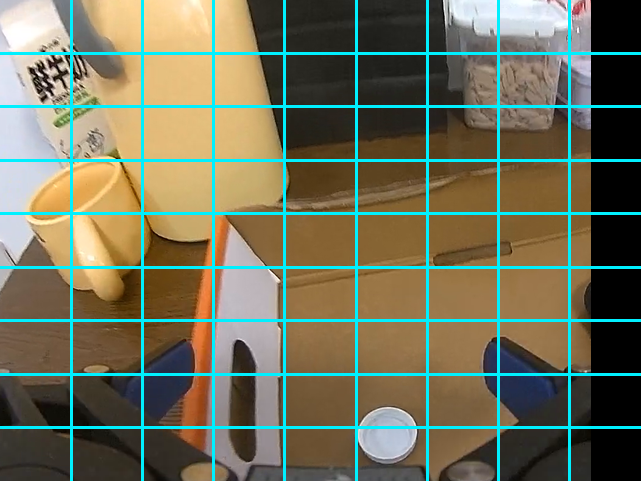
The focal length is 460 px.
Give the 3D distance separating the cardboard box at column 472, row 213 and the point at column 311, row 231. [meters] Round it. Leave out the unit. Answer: 0.11
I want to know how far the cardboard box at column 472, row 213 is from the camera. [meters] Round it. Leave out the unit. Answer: 0.29
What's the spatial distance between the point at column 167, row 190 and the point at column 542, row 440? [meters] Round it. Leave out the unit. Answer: 0.33
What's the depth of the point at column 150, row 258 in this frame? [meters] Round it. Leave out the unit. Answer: 0.38
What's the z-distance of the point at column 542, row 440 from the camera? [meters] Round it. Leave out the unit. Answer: 0.06
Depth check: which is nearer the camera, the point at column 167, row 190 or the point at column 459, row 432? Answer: point at column 459, row 432
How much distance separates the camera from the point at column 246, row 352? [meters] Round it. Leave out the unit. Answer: 0.24
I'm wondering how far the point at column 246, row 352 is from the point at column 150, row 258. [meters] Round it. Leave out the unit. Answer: 0.18
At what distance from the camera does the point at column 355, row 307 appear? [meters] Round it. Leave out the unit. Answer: 0.29
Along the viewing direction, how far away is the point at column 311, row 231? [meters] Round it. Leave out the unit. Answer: 0.29
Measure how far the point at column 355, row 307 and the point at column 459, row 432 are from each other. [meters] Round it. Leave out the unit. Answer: 0.11
